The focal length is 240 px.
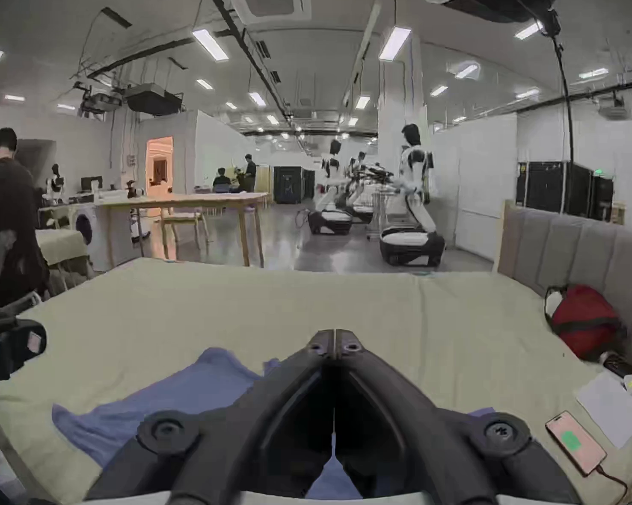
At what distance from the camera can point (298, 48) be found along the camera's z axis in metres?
5.44

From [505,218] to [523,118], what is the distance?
25.357ft

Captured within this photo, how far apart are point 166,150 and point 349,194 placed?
5.99m

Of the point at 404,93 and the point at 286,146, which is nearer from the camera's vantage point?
the point at 404,93

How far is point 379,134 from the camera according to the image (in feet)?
18.13

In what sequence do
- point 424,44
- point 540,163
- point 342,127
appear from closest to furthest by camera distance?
1. point 540,163
2. point 424,44
3. point 342,127

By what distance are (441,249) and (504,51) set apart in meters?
6.57

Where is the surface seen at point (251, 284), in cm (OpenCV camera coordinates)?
(-26.3, 13.1, 96.7)

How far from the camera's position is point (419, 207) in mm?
2408

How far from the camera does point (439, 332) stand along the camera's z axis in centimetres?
61.1

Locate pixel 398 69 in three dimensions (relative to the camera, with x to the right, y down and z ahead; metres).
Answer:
(1.999, -4.583, 4.664)

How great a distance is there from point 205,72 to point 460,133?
26.912ft

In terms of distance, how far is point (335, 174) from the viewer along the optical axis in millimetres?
3657

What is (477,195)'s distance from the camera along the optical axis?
2.51 metres

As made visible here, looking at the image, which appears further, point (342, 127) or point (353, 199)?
point (342, 127)

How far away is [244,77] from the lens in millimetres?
6510

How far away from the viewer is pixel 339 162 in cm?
359.5

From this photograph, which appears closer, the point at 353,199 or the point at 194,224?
the point at 194,224

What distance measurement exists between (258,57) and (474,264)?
7845 millimetres

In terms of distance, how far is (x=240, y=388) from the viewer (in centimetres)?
43.5

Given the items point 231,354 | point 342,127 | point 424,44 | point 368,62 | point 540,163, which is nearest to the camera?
point 231,354

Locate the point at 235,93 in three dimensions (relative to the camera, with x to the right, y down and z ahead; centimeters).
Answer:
(-296.3, -546.9, 700.1)

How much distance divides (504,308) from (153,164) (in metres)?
8.95
